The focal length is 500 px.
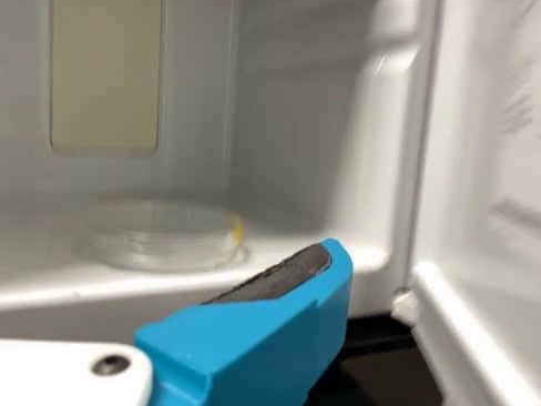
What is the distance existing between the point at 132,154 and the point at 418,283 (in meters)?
0.327

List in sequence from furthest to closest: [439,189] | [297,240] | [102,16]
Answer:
[102,16]
[297,240]
[439,189]

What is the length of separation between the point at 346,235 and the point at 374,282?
0.166ft

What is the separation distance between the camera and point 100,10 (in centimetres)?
46.1

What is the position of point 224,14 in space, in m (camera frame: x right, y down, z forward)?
(-0.047, -0.193, 0.511)

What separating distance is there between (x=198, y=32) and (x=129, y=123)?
116mm

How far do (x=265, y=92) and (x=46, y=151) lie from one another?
0.700ft

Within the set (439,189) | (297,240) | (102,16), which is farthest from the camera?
(102,16)

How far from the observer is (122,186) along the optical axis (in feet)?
1.668

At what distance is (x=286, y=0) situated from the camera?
1.437ft

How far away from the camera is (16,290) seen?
0.823 feet

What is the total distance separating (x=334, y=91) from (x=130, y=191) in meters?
0.249

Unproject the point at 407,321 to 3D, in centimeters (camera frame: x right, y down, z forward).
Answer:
(8.2, 7.1, 30.5)

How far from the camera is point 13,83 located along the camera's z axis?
0.447 metres

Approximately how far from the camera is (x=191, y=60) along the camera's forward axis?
0.508 metres

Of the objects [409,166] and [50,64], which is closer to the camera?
[409,166]

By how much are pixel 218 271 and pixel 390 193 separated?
11.4 cm

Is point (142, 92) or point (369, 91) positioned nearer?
point (369, 91)

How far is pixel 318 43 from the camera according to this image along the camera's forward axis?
0.393m

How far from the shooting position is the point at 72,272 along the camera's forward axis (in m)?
0.283

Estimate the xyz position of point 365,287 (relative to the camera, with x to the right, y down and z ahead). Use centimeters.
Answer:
(5.7, 5.1, 30.2)

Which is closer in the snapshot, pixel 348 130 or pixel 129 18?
pixel 348 130

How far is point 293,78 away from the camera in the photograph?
428 millimetres
